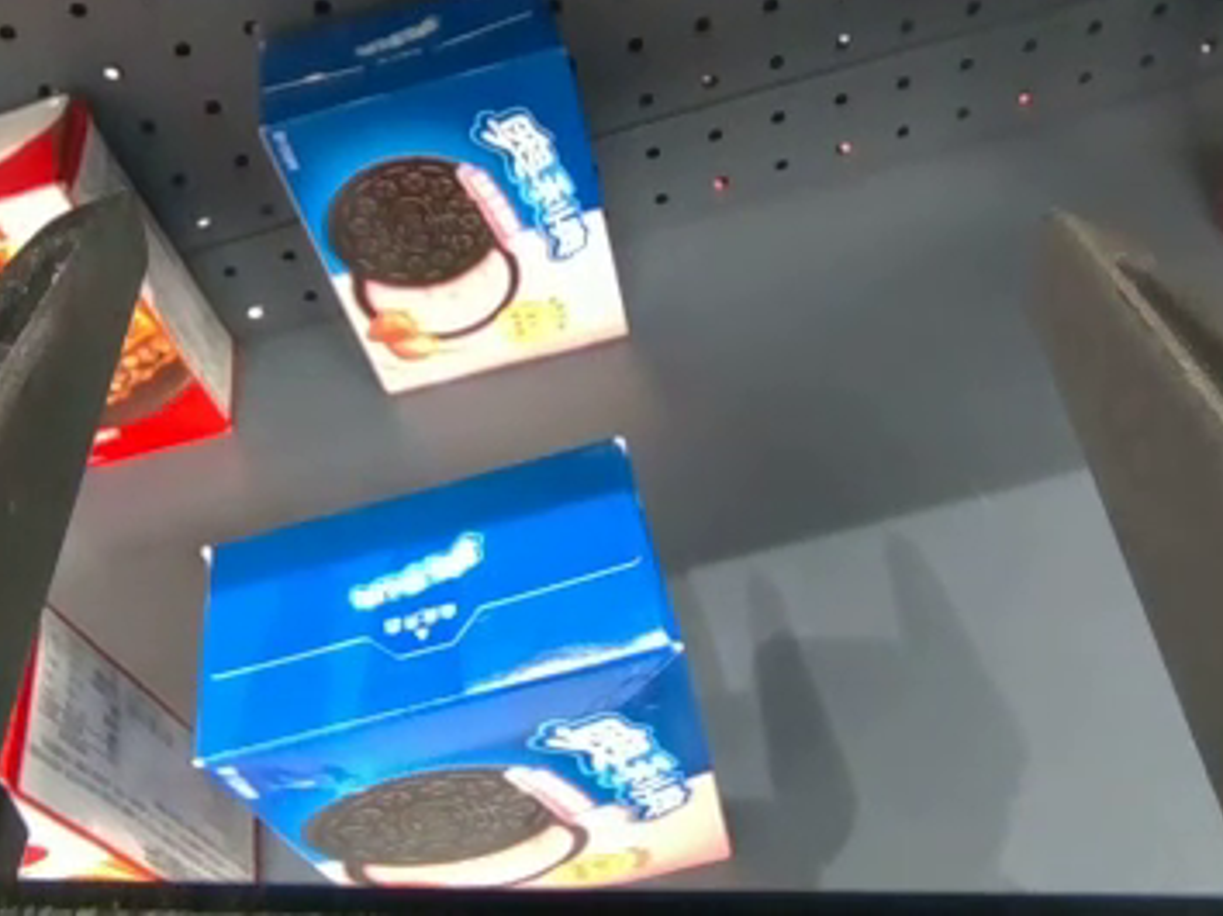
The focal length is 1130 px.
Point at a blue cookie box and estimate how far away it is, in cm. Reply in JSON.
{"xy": [443, 658], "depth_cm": 21.3}
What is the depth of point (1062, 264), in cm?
11.3
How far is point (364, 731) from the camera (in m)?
0.21
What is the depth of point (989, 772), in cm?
30.8
